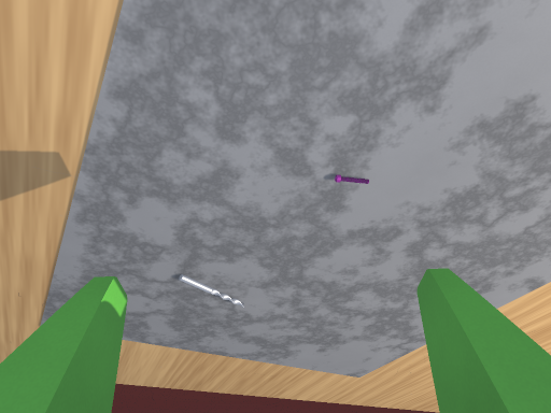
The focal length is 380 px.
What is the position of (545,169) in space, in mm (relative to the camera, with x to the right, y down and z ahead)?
(163, -22, 232)

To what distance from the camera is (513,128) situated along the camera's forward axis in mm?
207

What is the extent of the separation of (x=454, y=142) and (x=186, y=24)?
0.152 metres

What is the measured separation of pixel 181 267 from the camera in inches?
11.51

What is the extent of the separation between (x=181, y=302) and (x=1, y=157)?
0.590ft

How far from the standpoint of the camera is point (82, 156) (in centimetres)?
21.0

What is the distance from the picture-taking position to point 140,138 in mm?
201

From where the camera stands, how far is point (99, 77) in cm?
17.6

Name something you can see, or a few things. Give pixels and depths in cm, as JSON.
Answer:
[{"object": "bolt", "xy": [353, 180], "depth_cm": 22.6}]

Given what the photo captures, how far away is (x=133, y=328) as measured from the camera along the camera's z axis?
366 mm

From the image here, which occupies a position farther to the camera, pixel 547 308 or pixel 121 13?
pixel 547 308

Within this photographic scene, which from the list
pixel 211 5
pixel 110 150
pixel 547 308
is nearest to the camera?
pixel 211 5

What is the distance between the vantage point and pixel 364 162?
22.1cm

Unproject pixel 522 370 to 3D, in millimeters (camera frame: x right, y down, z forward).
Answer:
(63, 42, 97)

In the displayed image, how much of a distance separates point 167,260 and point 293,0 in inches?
7.89

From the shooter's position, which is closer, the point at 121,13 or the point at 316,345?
the point at 121,13

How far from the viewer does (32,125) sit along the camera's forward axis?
19.4 cm

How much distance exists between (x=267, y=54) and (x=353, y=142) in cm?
6.9
